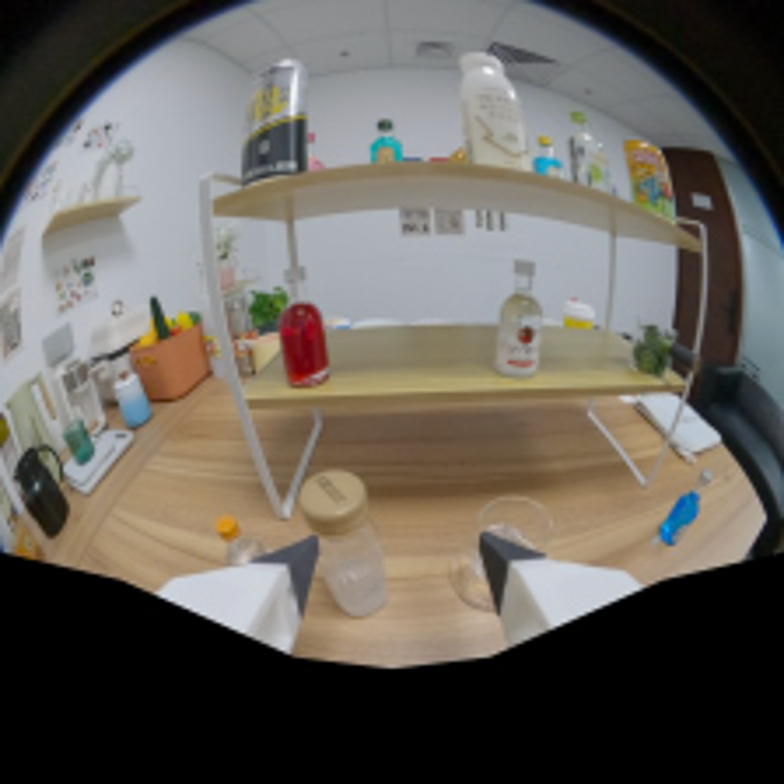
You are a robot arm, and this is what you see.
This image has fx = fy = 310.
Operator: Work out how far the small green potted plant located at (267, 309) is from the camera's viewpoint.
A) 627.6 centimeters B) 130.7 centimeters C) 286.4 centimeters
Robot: B)
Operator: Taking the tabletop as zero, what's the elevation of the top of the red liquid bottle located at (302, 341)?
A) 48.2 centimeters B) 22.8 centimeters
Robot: B)
